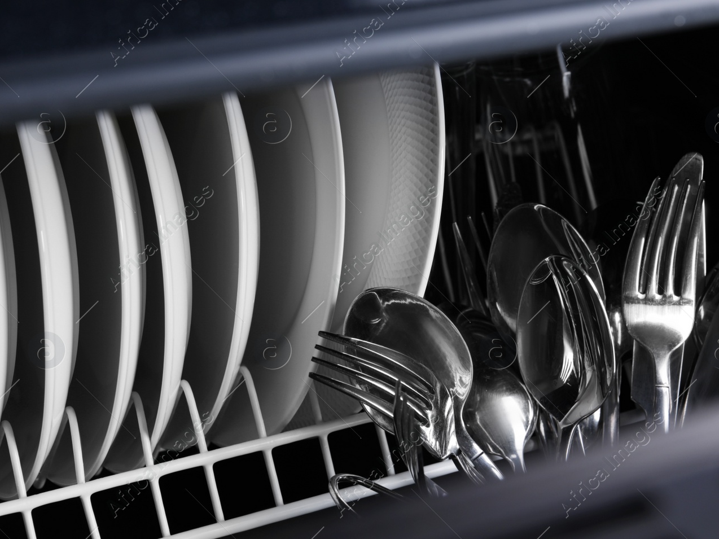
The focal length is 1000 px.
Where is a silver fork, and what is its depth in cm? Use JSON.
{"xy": [658, 288], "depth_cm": 38.3}
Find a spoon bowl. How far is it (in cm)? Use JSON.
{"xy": [564, 344], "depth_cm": 37.5}
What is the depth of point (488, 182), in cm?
49.2
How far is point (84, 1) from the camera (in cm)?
24.8
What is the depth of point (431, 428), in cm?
36.4
